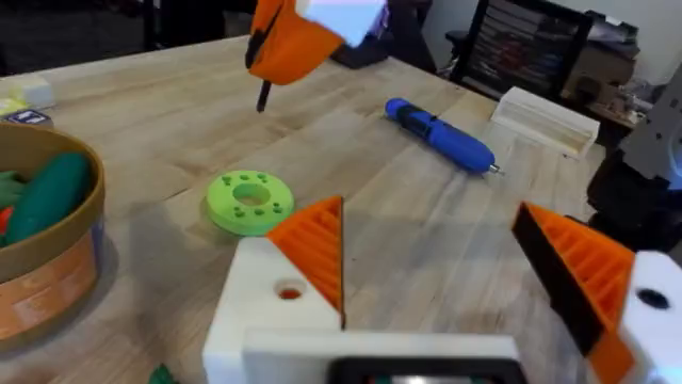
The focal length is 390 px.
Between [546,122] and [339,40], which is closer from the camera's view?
[339,40]

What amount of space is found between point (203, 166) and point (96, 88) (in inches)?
8.88

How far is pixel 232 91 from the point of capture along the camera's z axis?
2.059 feet

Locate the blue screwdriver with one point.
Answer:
(442, 132)

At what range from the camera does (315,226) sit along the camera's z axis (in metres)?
0.143

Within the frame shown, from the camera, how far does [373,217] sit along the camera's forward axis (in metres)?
0.453

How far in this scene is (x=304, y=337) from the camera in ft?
0.301

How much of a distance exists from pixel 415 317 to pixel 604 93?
184.1cm

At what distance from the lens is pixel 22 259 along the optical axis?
0.689 feet

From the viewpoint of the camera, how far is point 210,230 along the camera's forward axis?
0.378 metres

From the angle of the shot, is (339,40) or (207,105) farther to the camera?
(207,105)

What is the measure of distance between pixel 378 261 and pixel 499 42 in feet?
5.200

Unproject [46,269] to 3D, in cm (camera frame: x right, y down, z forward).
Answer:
(-17.0, 4.3, 22.6)

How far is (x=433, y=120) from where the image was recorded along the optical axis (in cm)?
62.8

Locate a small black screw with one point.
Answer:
(263, 98)

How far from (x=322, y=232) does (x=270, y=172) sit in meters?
0.348

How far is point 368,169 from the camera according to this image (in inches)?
21.02

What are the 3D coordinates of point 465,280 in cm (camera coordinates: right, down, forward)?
(13.3, 8.8, 40.7)

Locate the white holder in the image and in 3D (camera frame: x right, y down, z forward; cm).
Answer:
(257, 310), at (-2.1, 3.0, 10.3)

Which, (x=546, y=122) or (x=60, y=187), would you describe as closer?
(x=60, y=187)
